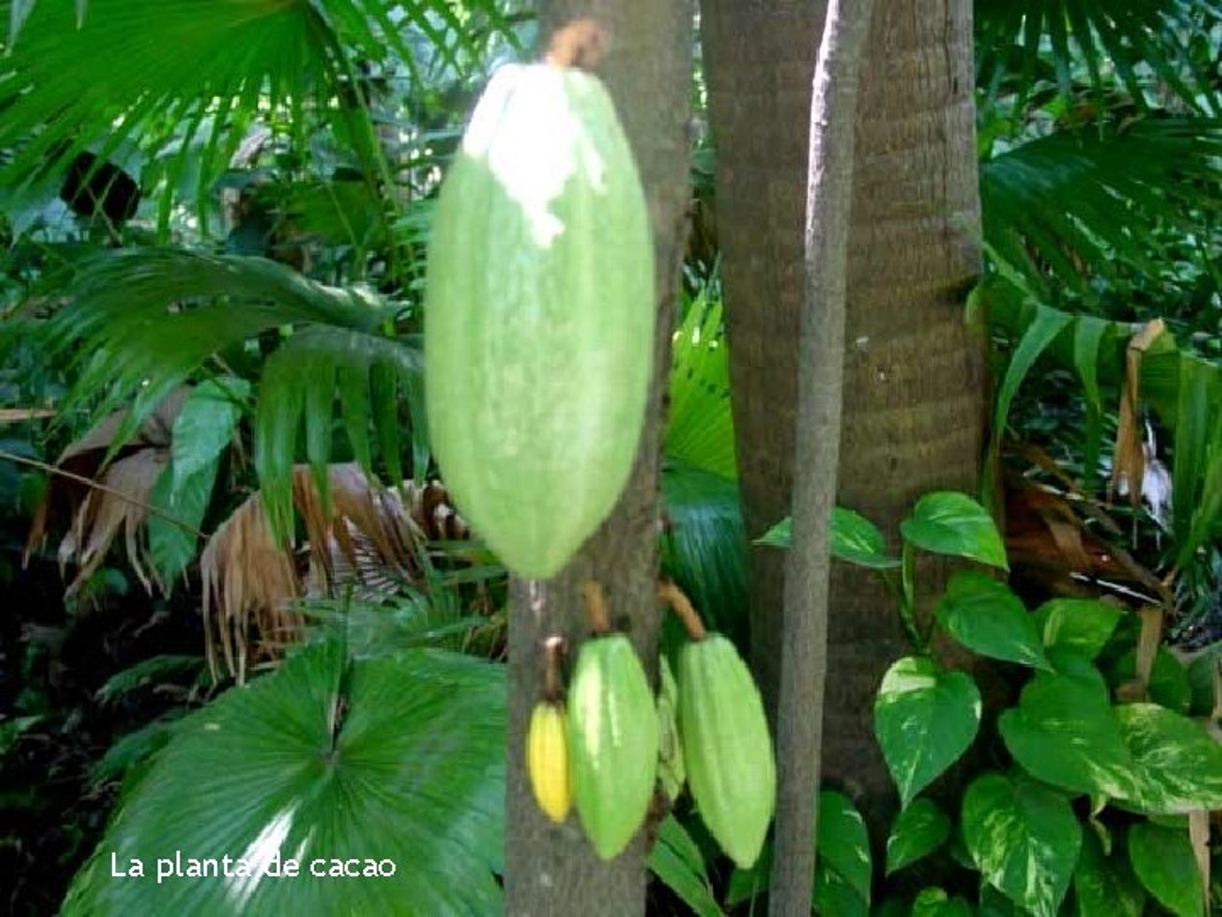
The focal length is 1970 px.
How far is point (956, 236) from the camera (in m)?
1.62
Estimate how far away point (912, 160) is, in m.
1.60
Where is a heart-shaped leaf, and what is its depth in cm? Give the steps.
Pixel: (924, 720)
Edges: (907, 804), (932, 661)
Apparent span = √((932 - 907)² + (804 - 661)²) = 145 px
Real span ≈ 11.4 cm
Depth = focal length · real span / apparent span = 1970 · 11.4 / 145 = 154.9 cm
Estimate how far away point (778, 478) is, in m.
1.65
